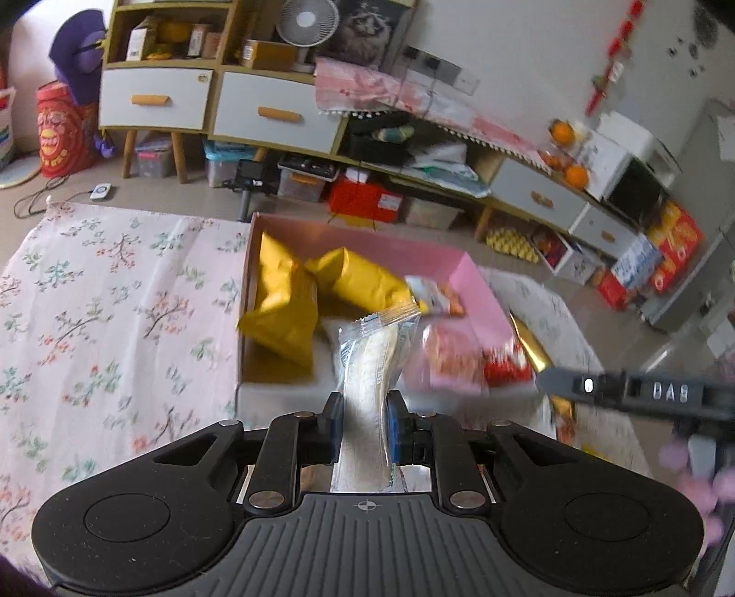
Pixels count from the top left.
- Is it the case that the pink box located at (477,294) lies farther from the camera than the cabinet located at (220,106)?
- no
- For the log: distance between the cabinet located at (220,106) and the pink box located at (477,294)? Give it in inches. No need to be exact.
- 34 in
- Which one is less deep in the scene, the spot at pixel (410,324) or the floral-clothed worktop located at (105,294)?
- the spot at pixel (410,324)
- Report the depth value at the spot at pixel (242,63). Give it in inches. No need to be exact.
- 28 in
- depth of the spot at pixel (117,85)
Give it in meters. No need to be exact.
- 0.61 m
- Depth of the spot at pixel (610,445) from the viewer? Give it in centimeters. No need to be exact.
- 32 cm
